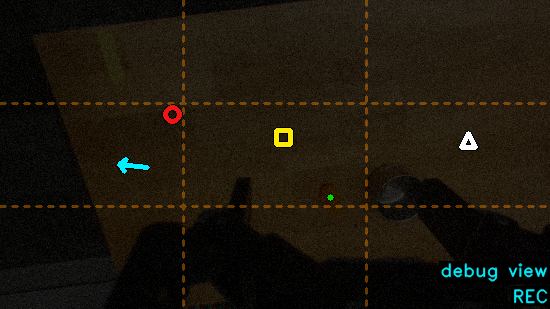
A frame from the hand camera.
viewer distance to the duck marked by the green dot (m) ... 0.608
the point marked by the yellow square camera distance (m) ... 0.592
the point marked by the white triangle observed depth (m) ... 0.610
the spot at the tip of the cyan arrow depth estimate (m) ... 0.597
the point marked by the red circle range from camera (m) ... 0.569
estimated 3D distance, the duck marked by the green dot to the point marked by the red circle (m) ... 0.331
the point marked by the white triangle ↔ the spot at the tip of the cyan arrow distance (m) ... 0.669
